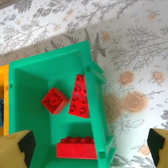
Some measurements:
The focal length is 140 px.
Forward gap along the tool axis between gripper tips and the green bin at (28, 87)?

That'd be 4.7 inches.

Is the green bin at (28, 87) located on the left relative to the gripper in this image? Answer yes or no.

Yes

